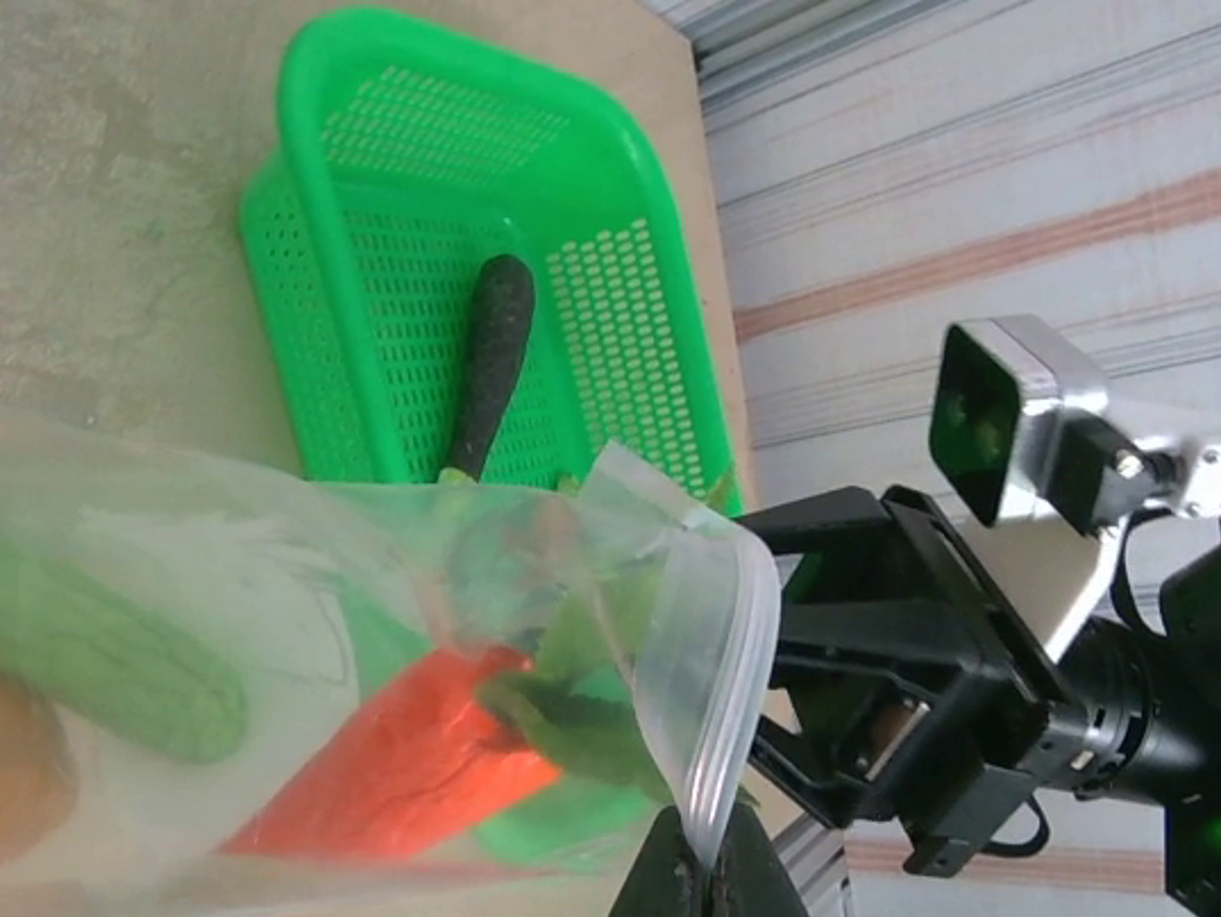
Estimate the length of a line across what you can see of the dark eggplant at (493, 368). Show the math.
Actual span ≈ 3.1 cm
Edge pixels: (464, 363), (520, 373)
Span in pixels = √((520 − 464)² + (373 − 363)²) = 57 px
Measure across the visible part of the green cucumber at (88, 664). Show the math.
Actual span ≈ 4.0 cm
Edge pixels: (67, 704), (124, 598)
Span in pixels = √((124 − 67)² + (704 − 598)²) = 120 px
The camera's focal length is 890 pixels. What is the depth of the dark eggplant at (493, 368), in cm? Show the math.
Distance from the camera = focal length × actual span / span in pixels = 890 × 3.1 / 57 = 48.4 cm
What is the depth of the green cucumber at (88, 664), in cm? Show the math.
Distance from the camera = focal length × actual span / span in pixels = 890 × 4.0 / 120 = 29.7 cm
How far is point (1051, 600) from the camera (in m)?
0.223
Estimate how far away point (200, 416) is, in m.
0.373
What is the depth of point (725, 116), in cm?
84.9
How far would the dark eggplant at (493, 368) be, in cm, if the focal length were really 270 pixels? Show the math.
Distance from the camera = focal length × actual span / span in pixels = 270 × 3.1 / 57 = 14.7 cm
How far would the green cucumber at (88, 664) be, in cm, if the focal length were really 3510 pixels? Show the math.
Distance from the camera = focal length × actual span / span in pixels = 3510 × 4.0 / 120 = 117.0 cm
